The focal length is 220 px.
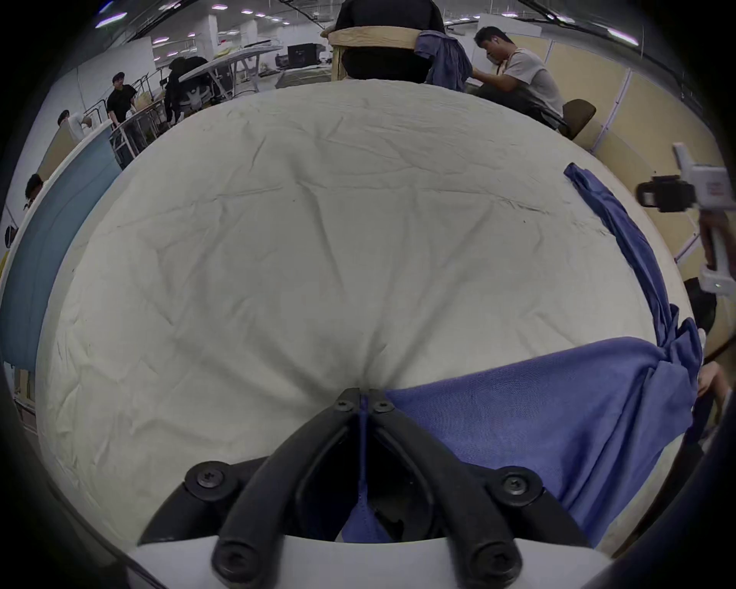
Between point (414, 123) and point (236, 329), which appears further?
point (414, 123)

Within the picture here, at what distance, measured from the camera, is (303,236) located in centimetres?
12.6

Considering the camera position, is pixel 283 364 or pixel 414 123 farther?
pixel 414 123

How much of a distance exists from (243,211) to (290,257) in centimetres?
6.6

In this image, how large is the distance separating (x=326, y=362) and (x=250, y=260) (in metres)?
0.076

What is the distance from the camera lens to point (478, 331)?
102 millimetres

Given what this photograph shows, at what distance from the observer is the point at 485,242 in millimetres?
131

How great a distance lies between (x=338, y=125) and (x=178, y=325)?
27.2 cm

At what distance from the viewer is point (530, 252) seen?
0.131 metres

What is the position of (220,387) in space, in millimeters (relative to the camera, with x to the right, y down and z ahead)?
(-71, 44, 84)

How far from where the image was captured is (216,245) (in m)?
0.122

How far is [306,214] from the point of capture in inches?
5.31

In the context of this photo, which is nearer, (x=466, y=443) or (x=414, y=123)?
(x=466, y=443)

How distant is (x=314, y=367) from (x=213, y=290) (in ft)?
0.251

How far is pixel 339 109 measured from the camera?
257 mm

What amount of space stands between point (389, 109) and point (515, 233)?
0.293 meters

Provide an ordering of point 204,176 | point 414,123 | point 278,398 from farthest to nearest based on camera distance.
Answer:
point 414,123, point 204,176, point 278,398

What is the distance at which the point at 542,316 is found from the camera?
107 millimetres

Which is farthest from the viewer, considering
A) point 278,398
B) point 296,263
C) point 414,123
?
point 414,123

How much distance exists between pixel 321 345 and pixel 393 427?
48 millimetres

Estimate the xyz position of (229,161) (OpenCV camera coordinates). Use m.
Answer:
(-0.152, -0.148, 0.178)

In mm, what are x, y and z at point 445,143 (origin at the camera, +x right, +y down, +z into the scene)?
(89, -176, 203)

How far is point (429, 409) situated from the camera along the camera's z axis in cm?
10.1
